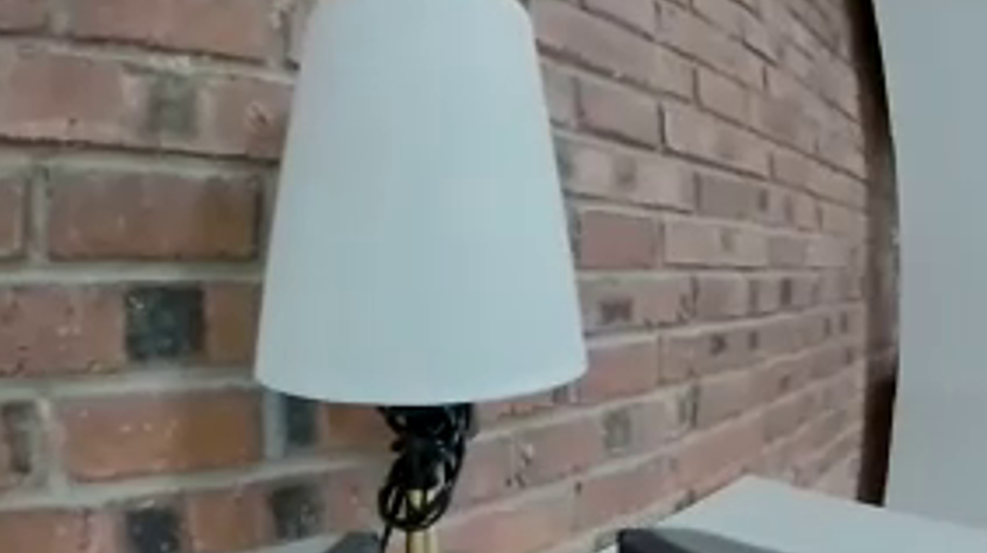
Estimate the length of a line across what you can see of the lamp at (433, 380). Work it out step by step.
Physical size ≈ 11.4 cm
Edges: (256, 363), (538, 391)
Size in pixels = sqrt((538 - 256)^2 + (391 - 363)^2) = 283 px
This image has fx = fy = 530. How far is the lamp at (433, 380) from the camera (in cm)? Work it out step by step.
Distance from the camera = focal length * physical size / size in pixels = 530 * 11.4 / 283 = 21.3 cm
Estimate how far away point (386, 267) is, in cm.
19.3
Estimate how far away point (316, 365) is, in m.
0.191
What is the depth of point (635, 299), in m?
0.489
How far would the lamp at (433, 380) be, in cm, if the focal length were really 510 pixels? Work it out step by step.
Distance from the camera = focal length * physical size / size in pixels = 510 * 11.4 / 283 = 20.5 cm
